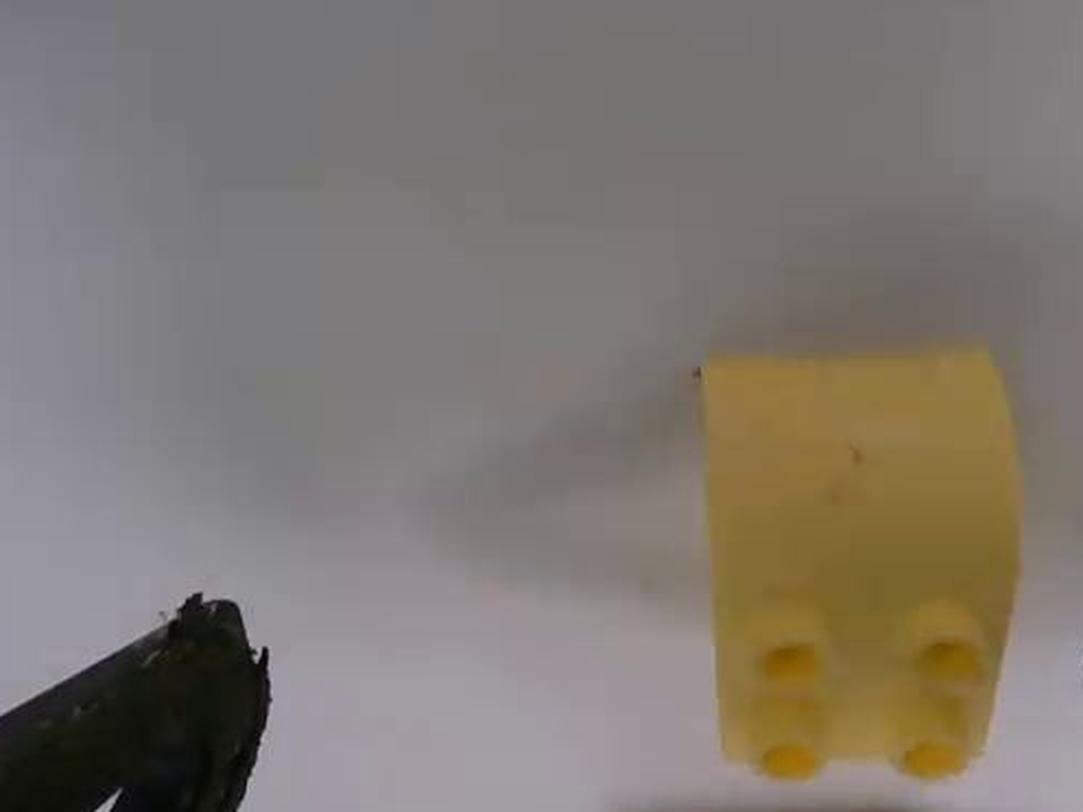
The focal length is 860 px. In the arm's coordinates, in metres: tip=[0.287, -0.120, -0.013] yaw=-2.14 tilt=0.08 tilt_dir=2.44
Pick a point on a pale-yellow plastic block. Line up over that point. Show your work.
Pale-yellow plastic block: pixel (861, 472)
Spot straight below the gripper: (663, 538)
Offset right in the picture ≈ 0.019 m
Offset up in the picture ≈ 0.025 m
Picture right, in the arm's axes = (cos(yaw), sin(yaw)) = (cos(-2.14), sin(-2.14)) = (-0.539, -0.842)
Picture up, in the arm's axes = (-sin(yaw), cos(yaw)) = (0.842, -0.539)
Move = offset right * picture right + offset up * picture up = 0.019 * (-0.539, -0.842) + 0.025 * (0.842, -0.539) = (0.011, -0.029) m
Target = tip + move = (0.287, -0.120) + (0.011, -0.029) = (0.298, -0.149) m
Length of the move = sqrt(0.011^2 + (-0.029)^2) = 0.031 m
Lined up before moving (within 0.02 m)? 0.031 >= 0.02, so no
